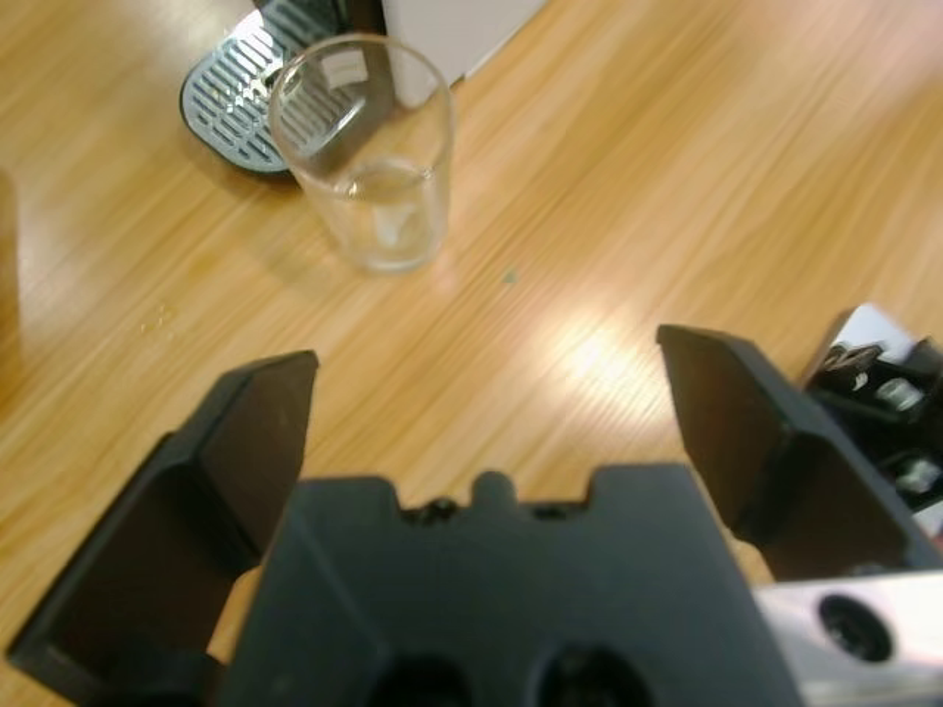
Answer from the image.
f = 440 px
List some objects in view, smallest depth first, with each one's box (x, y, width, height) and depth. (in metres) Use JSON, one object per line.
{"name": "black electronic device", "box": [9, 327, 934, 380], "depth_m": 0.076}
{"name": "white coffee machine", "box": [180, 0, 367, 174], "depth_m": 0.227}

